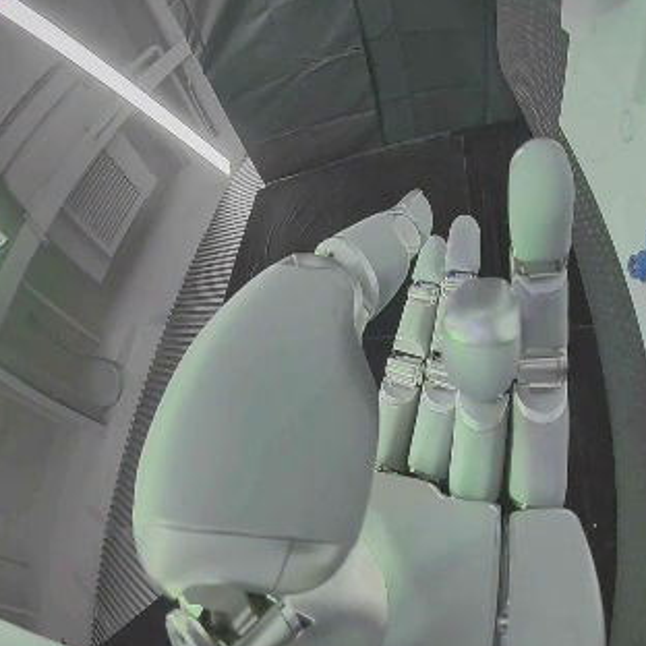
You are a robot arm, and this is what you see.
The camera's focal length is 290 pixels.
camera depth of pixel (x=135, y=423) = 1.37 m
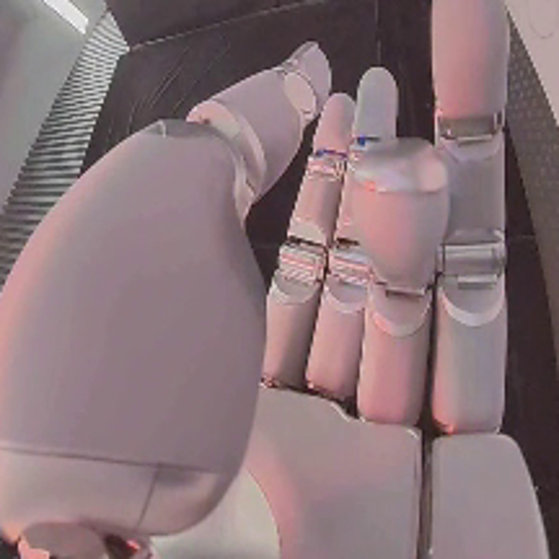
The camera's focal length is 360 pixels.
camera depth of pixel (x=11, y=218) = 1.25 m
